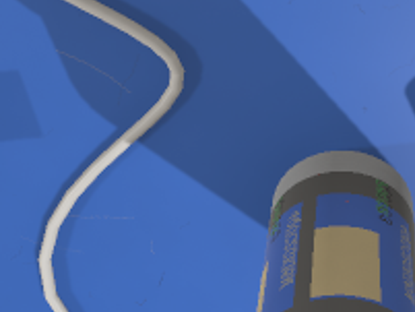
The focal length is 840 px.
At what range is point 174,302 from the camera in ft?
1.30

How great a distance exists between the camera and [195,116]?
1.111 feet

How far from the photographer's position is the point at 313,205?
0.31 metres

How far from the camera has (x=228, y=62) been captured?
323mm

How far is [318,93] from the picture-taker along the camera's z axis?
1.065 feet

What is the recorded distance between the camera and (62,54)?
1.090 feet
